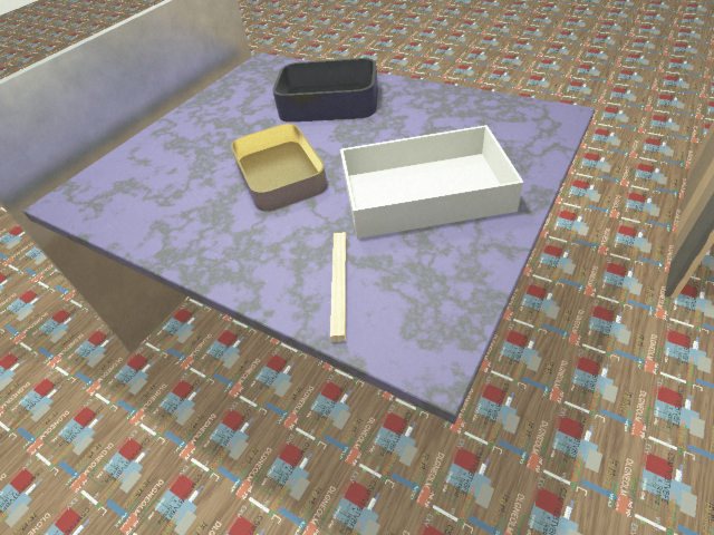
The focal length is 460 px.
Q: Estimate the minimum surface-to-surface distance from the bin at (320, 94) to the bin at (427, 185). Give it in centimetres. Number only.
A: 22.4
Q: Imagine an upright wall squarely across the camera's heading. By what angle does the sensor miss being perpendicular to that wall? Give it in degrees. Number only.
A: 43
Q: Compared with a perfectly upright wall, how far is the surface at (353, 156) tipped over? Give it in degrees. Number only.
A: 0
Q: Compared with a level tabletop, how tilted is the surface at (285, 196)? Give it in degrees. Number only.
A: 90
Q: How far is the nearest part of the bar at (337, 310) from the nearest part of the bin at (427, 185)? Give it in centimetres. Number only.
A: 2.0
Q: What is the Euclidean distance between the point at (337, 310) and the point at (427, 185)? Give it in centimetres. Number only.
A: 35.7
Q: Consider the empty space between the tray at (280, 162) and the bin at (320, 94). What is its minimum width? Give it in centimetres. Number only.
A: 8.9
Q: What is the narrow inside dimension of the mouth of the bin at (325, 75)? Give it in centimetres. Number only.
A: 16.5
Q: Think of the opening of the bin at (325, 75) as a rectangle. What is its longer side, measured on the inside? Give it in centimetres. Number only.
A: 23.7
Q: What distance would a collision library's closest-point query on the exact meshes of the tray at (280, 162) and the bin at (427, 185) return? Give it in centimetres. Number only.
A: 3.7
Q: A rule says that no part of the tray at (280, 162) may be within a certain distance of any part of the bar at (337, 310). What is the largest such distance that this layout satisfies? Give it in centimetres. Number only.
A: 14.0
